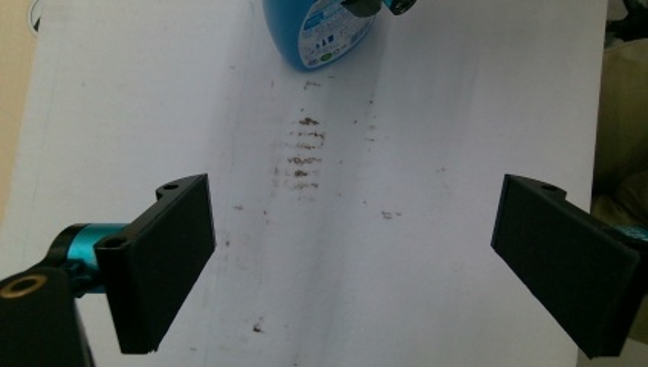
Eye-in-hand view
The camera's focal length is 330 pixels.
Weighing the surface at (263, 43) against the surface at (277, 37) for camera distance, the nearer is the surface at (277, 37).
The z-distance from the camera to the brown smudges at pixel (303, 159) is 0.279 m.
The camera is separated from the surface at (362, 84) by 0.280 m.
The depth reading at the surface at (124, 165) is 0.291 m.
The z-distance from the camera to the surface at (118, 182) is 0.290 m.
